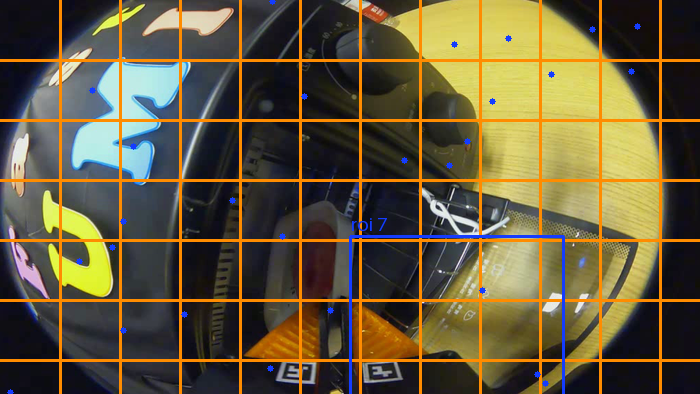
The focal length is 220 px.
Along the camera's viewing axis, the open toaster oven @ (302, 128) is 87 mm out.
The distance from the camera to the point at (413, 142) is 113 mm.
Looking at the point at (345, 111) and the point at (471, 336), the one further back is the point at (471, 336).
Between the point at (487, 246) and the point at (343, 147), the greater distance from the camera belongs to the point at (487, 246).
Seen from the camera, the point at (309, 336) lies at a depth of 87 mm.
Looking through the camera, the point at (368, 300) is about 177 mm away.
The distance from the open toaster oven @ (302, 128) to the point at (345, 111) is 19 mm.
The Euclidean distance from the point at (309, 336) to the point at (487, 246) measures 151 mm.
